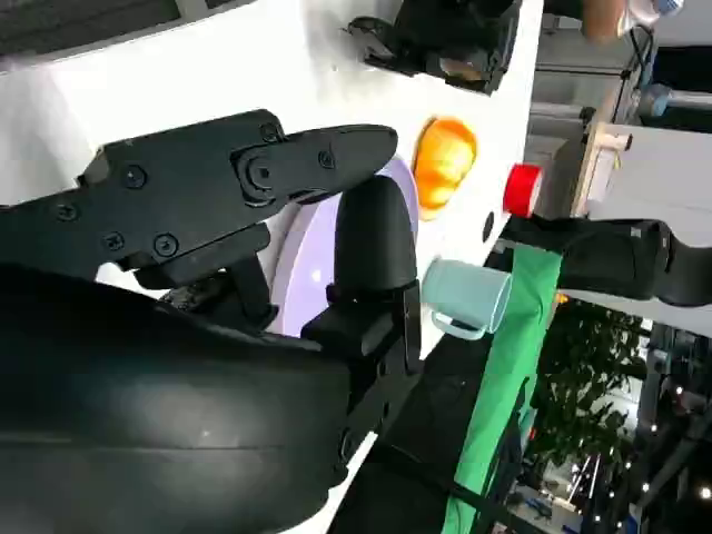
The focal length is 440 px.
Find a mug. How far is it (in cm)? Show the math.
Position in the image: (466, 299)
Edge pixels: (455, 334), (471, 264)
Size in the image = √((471 − 455)² + (334 − 264)²) = 72 px
Real size ≈ 9.1 cm
Distance = focal length × real size ÷ size in the image = 440 × 9.1 ÷ 72 = 55.6 cm
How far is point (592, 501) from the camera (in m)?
4.019
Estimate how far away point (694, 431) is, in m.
4.081
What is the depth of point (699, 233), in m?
1.934
